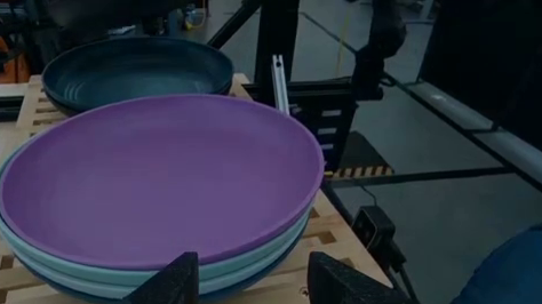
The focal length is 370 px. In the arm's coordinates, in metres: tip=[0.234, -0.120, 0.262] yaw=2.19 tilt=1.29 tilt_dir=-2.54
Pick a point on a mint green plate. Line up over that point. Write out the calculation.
Mint green plate: pixel (125, 278)
Spot straight below the gripper: below the image
Gap right in the image: about -0.052 m
Gap up in the image: about 0.038 m
Image right, in the arm's axes = (cos(yaw), sin(yaw)) = (cos(2.19), sin(2.19)) = (-0.580, 0.814)
Image up, in the arm's axes = (-sin(yaw), cos(yaw)) = (-0.814, -0.580)
Move = gap right * image right + gap up * image up = -0.052 * (-0.580, 0.814) + 0.038 * (-0.814, -0.580) = (-0.001, -0.064) m
Target = tip + move = (0.234, -0.120) + (-0.001, -0.064) = (0.233, -0.184) m
Length of the move = sqrt((-0.001)^2 + (-0.064)^2) = 0.064 m
Lined up before moving (within 0.02 m)? 0.064 >= 0.02, so no
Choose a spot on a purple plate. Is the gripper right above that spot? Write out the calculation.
Purple plate: pixel (166, 176)
Spot straight below the gripper: below the image
Gap right in the image: about -0.050 m
Gap up in the image: about 0.156 m
Image right, in the arm's axes = (cos(yaw), sin(yaw)) = (cos(2.19), sin(2.19)) = (-0.580, 0.814)
Image up, in the arm's axes = (-sin(yaw), cos(yaw)) = (-0.814, -0.580)
Move = gap right * image right + gap up * image up = -0.050 * (-0.580, 0.814) + 0.156 * (-0.814, -0.580) = (-0.098, -0.131) m
Target = tip + move = (0.234, -0.120) + (-0.098, -0.131) = (0.136, -0.251) m
Length of the move = sqrt((-0.098)^2 + (-0.131)^2) = 0.164 m
Lined up (within 0.02 m)? 0.164 >= 0.02, so no
